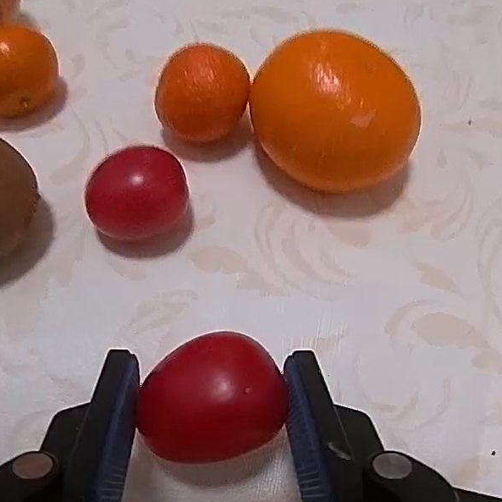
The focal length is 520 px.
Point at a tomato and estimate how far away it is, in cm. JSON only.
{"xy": [211, 398], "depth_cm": 10.8}
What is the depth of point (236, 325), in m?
0.157
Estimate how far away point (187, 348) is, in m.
0.118
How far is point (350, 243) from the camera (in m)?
0.170
